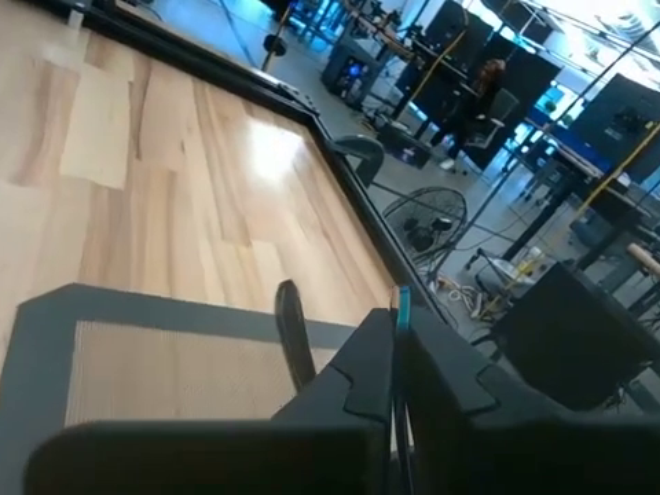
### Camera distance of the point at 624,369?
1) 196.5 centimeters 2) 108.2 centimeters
1

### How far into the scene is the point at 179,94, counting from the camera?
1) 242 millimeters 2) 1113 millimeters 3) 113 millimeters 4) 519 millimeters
4

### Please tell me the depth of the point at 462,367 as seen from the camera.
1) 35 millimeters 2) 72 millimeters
2

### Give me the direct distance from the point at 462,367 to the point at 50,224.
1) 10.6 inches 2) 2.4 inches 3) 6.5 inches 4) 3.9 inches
1

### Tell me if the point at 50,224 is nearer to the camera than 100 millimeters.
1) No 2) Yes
1

